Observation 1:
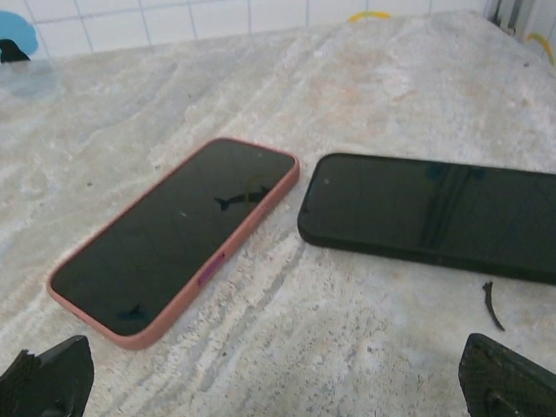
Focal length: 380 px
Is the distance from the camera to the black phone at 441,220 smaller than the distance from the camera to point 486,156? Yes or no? Yes.
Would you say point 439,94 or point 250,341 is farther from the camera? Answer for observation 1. Point 439,94.
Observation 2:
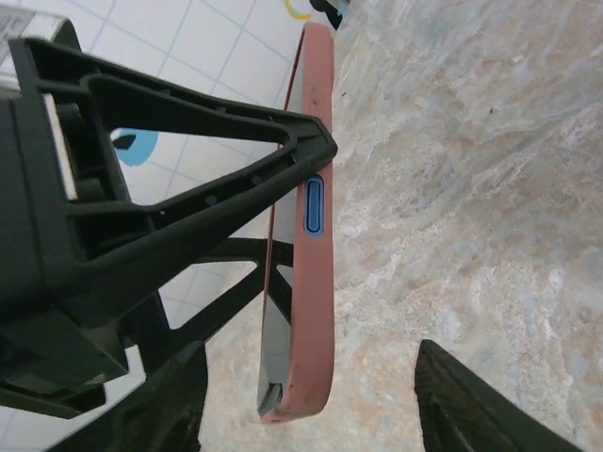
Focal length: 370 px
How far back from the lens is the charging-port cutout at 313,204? 103 millimetres.
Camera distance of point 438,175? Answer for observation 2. 286 millimetres.
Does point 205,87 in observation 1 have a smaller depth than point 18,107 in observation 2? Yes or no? No.
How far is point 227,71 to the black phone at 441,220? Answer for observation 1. 277 millimetres.
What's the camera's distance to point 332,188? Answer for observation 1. 220 millimetres.
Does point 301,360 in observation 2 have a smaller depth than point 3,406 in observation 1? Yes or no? No.
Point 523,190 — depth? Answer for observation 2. 223 millimetres.
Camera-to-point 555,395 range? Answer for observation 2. 173 millimetres.
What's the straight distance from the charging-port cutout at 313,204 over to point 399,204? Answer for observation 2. 221 millimetres.
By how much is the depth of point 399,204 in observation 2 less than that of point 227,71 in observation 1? 80 millimetres.
